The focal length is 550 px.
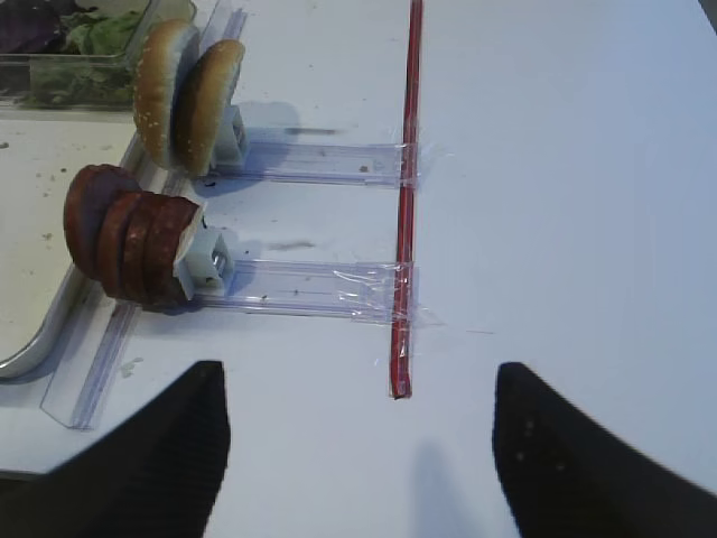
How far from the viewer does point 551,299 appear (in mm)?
326

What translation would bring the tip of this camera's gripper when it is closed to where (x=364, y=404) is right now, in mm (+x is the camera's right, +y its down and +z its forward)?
(2, 48, 173)

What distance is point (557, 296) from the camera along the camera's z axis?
1.074 feet

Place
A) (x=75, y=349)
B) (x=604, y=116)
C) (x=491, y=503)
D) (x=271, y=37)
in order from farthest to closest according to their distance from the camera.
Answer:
(x=271, y=37) → (x=604, y=116) → (x=75, y=349) → (x=491, y=503)

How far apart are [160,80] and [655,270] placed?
1.021 feet

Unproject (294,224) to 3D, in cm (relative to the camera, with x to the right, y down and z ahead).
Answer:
(-4.5, -1.8, 36.7)

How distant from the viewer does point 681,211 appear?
362mm

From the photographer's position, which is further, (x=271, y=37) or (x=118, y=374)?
(x=271, y=37)

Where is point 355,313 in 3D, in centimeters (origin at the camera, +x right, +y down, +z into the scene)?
(-0.3, 3.6, 32.5)

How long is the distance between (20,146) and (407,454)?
36.2 cm

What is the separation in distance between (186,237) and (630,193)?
28.9cm

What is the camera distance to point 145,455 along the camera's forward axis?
81mm

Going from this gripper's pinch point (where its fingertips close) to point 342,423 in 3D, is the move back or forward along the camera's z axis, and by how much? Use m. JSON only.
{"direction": "forward", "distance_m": 0.167}

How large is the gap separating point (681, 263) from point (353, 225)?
8.06 inches

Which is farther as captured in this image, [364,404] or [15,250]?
[15,250]

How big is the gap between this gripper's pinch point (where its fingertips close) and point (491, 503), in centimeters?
17.7

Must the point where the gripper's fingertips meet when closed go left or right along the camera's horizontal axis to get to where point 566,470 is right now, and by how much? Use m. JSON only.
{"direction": "right", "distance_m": 0.031}

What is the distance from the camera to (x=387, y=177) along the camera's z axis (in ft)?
1.28

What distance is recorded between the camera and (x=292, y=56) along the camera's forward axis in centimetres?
48.1

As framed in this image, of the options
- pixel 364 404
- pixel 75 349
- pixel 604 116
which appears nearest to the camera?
pixel 364 404

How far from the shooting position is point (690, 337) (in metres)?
0.31

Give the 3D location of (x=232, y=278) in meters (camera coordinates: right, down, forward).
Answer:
(-0.081, 0.017, 0.342)

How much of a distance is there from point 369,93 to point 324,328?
21.8cm

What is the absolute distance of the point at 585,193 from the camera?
37.5cm

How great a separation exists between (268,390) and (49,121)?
0.30m

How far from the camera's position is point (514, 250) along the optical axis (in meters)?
0.35

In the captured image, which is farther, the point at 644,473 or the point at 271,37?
the point at 271,37
